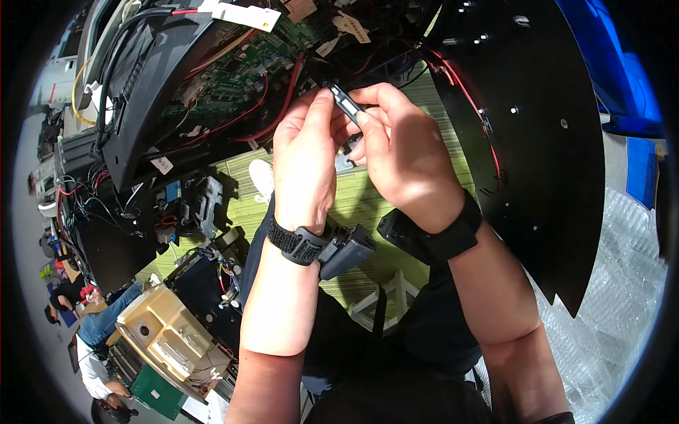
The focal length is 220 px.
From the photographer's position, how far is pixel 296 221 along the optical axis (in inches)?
6.88

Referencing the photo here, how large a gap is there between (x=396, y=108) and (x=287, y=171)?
9.8 cm

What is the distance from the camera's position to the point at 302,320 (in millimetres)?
216

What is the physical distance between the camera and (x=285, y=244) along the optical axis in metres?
0.177

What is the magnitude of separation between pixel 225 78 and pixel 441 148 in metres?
0.186

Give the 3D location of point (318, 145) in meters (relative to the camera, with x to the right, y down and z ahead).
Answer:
(-0.021, -0.050, 0.163)

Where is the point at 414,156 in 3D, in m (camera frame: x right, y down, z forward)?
(0.047, -0.037, 0.141)

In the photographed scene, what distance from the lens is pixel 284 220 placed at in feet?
0.571

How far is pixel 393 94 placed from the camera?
0.149 m

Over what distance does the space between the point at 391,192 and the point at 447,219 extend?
46mm

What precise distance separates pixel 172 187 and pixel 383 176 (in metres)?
0.725

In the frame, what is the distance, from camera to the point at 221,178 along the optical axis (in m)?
0.737

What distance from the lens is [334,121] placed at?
223 millimetres

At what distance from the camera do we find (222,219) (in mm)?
799

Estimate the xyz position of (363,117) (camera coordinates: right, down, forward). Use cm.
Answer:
(1.7, -8.4, 18.5)

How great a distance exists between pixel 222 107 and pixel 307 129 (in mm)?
110

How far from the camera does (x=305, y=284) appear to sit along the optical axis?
201 mm
